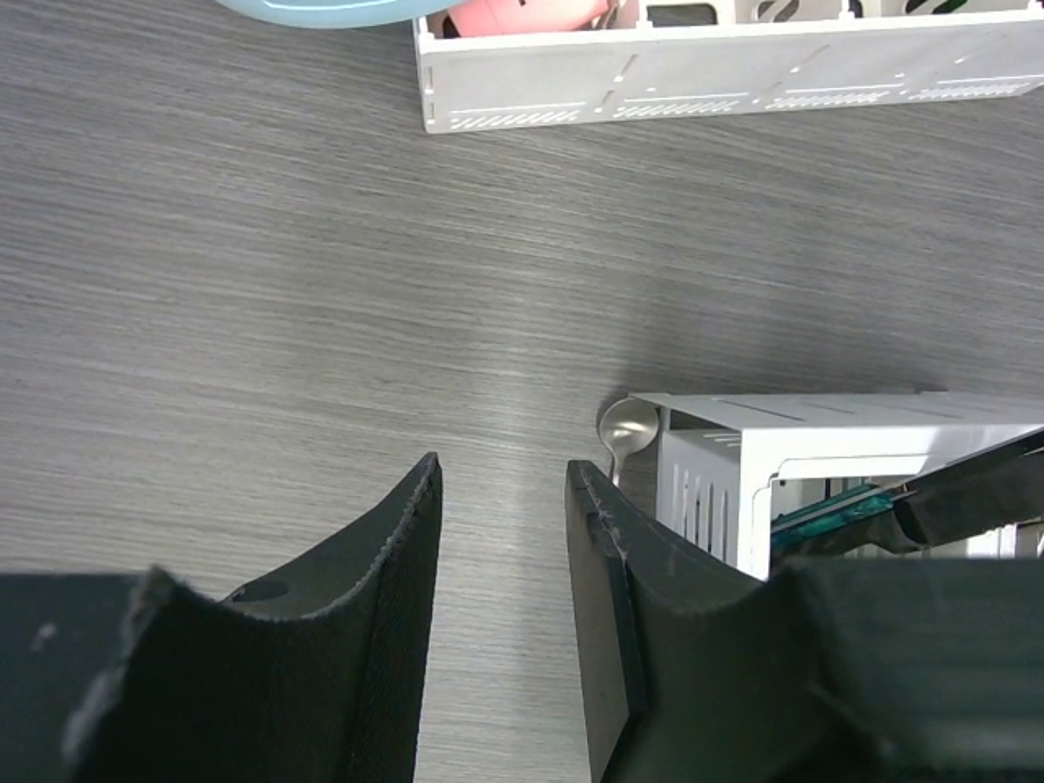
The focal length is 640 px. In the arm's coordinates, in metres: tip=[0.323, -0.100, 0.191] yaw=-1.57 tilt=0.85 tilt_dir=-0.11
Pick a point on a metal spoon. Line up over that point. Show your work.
Metal spoon: at (628, 424)
Going straight down, the gripper lands at: (468, 420)
Gap right in the picture ≈ 0.081 m
Gap up in the picture ≈ -0.003 m
Picture right, in the arm's axes = (cos(yaw), sin(yaw)) = (cos(-1.57), sin(-1.57)) = (0.001, -1.000)
Picture up, in the arm's axes = (-sin(yaw), cos(yaw)) = (1.000, 0.001)
Move = gap right × picture right + gap up × picture up = 0.081 × (0.001, -1.000) + (-0.003) × (1.000, 0.001) = (-0.003, -0.081) m
New position = tip + move = (0.323, -0.100) + (-0.003, -0.081) = (0.320, -0.181) m
Length of the move = √((-0.003)² + (-0.081)²) = 0.081 m
Lined up before the move (within 0.02 m)? 0.081 ≥ 0.02, so no
